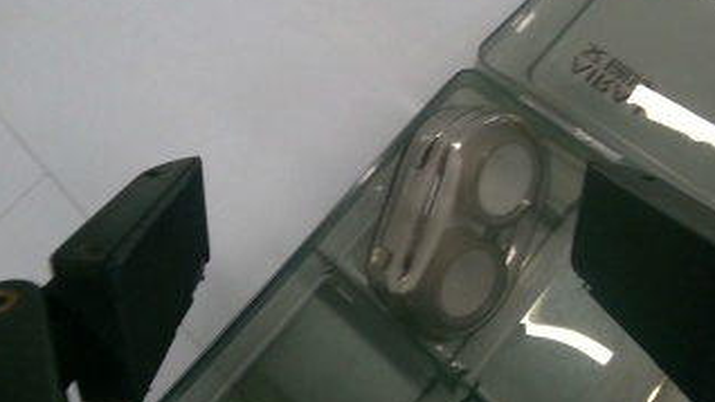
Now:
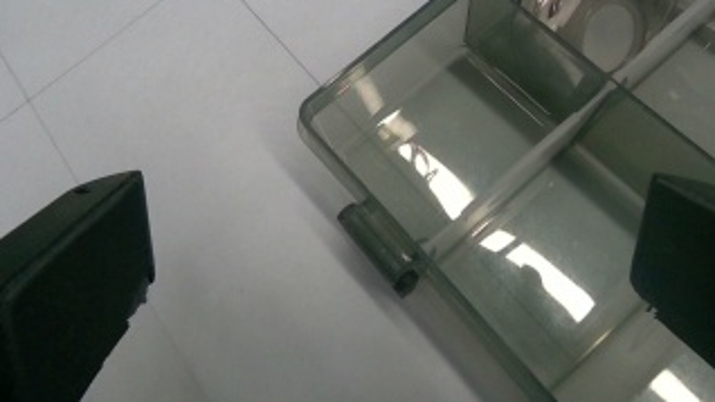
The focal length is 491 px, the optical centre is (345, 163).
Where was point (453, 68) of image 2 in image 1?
[321, 292]
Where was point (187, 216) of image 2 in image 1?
out of view
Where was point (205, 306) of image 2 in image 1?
out of view
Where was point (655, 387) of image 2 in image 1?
out of view
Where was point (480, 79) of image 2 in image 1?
[349, 303]
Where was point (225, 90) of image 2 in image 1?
hidden
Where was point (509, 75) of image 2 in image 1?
[377, 302]
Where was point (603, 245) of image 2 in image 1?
out of view
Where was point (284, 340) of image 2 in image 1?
out of view
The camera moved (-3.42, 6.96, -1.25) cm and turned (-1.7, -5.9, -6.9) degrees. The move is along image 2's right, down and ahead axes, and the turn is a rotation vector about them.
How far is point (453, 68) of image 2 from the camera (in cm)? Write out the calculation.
Same point in image 1: (321, 292)
Lens distortion: small
Corrected for the turn = (321, 292) rotated by (1.7, 5.9, 6.9) degrees = (357, 276)
Parallax in y = 276 − 68 = 208 px
Pixels from centre = 276 − 163 = 113 px
Depth = (focal length × move down − pixels from centre × move ahead) / parallax = (491 × 6.96 − 113 × (-1.25)) / 208 = (3417.36 − (-141.25)) / 208 = 3558.61 / 208 = 17.1 cm
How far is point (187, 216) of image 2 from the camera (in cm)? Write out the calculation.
Same point in image 1: out of view, so can't triangulate
Depth by eye ≈ 17.0 cm
